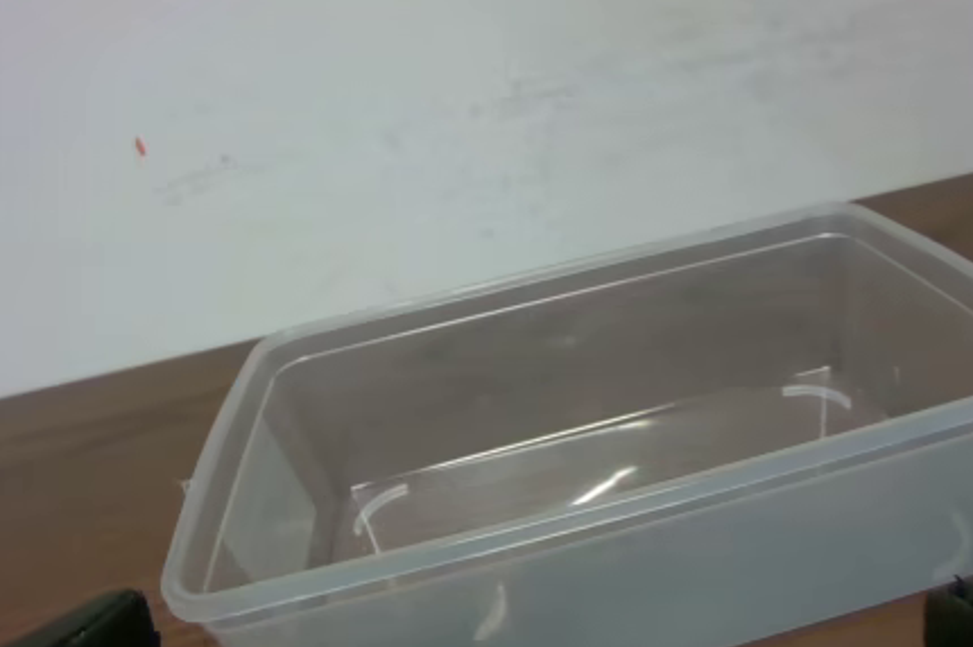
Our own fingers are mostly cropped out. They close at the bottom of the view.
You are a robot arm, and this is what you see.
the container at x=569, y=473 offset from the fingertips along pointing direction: 25.4 centimeters.
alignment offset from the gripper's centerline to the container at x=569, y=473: Left: 0.1 centimeters, down: 15.3 centimeters.
